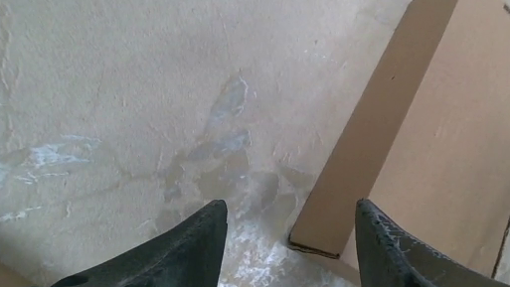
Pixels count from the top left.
Is the box near (436, 143) still farther away than 0.1 m along the line the tool tip is pointing? (yes/no) -> No.
Determine whether the box near (436, 143) is positioned to the right of the gripper in the frame. (yes/no) -> Yes.
